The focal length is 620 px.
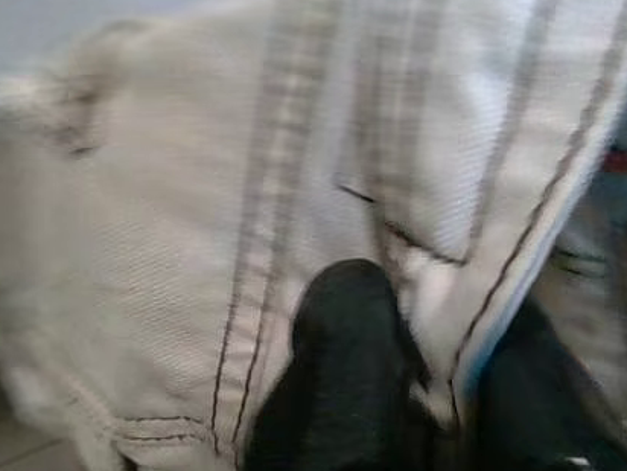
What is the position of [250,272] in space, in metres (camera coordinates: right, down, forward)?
(-0.011, 0.007, 0.108)

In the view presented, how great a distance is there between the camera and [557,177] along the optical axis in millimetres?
70

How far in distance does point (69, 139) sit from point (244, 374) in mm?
68

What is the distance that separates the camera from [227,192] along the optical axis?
0.367 ft

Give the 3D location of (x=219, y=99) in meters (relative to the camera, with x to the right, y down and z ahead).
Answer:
(-0.017, -0.024, 0.113)

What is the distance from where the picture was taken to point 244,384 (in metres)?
0.108

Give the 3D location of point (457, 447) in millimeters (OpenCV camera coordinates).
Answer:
(17, 25, 69)

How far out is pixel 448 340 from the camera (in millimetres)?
71

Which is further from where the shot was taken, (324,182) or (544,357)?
(324,182)

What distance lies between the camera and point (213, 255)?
0.112 metres

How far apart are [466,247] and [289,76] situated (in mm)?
48

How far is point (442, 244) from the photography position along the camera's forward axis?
0.255 feet

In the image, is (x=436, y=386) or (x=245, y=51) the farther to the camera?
(x=245, y=51)

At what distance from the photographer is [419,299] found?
0.252 ft

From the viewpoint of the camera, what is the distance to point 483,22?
78 millimetres

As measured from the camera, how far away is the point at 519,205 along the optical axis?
0.072 m

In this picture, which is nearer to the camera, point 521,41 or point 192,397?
point 521,41

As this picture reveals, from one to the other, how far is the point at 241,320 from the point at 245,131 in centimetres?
3.3

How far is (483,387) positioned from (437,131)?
0.035 metres

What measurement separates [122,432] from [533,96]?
99 mm

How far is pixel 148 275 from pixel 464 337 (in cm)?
6.9
